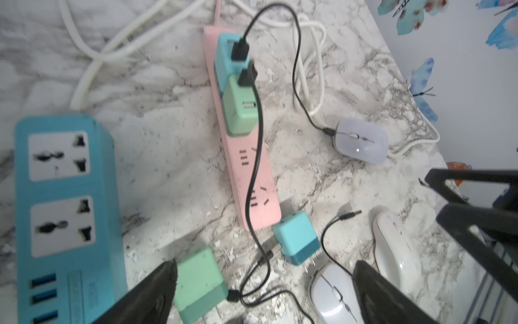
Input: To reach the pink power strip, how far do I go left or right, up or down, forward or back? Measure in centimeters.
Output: The fingertips need to go 2.5 centimetres to the left, 1.5 centimetres up and 12.3 centimetres forward.
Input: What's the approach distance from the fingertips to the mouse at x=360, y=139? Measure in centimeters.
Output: About 20.1 centimetres.
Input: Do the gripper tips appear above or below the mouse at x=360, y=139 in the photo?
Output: In the photo, the gripper tips are below the mouse at x=360, y=139.
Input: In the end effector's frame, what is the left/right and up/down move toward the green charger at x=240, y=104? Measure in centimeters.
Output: Move the gripper 1.9 centimetres to the left and 6.1 centimetres up.
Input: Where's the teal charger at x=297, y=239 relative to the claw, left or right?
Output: Confirmed: right.
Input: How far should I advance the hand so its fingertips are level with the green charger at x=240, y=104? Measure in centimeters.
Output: Looks like 10.3 centimetres.
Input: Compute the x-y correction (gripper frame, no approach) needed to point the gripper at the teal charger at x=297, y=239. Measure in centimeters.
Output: Aligning the claw with the teal charger at x=297, y=239 in the tool frame takes 4.0 centimetres to the right and 7.1 centimetres down.
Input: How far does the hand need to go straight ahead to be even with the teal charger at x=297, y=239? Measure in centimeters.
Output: Estimated 8.3 centimetres.
